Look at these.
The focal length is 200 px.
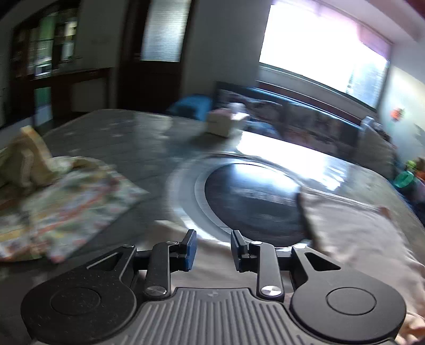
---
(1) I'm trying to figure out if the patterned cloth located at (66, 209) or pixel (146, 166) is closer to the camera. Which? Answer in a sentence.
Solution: It's the patterned cloth located at (66, 209).
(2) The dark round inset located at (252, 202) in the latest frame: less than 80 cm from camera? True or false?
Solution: True
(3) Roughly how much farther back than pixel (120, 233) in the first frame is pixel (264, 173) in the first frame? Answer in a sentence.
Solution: My estimate is 19.9 cm.
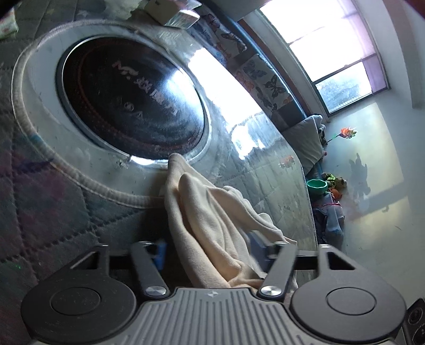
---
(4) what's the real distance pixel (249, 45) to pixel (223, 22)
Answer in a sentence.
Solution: I get 31.6 cm.
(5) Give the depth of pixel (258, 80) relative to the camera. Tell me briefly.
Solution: Roughly 163.5 cm from the viewpoint.
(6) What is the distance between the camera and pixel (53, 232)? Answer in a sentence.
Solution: The camera is 9.5 cm from pixel (53, 232).
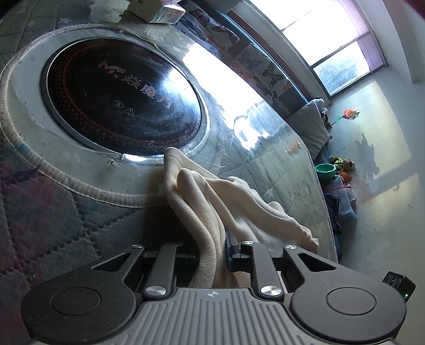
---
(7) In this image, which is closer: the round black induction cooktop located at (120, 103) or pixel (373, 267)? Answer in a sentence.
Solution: I'd say the round black induction cooktop located at (120, 103).
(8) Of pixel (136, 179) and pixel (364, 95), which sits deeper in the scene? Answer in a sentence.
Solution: Pixel (364, 95) is further away.
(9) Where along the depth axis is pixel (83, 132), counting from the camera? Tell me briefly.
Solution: 13.9 cm or so.
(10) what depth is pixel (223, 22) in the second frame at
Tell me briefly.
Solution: Approximately 129.3 cm.
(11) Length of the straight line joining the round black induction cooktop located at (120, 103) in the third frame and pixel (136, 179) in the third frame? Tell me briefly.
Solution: approx 9.1 cm
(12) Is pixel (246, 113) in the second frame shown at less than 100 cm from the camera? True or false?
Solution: True
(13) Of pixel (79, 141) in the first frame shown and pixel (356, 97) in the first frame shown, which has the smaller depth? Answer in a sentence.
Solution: Pretty sure it's pixel (79, 141) in the first frame shown.
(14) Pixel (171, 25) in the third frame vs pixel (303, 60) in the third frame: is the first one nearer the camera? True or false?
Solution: True
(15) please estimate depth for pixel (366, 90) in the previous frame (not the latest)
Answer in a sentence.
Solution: It's 222.1 cm away.
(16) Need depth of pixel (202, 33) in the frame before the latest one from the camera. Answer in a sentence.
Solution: I'd estimate 123.0 cm.
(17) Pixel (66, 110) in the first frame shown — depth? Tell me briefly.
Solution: Close to 209.0 cm.
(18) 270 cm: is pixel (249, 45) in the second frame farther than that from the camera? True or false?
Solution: False
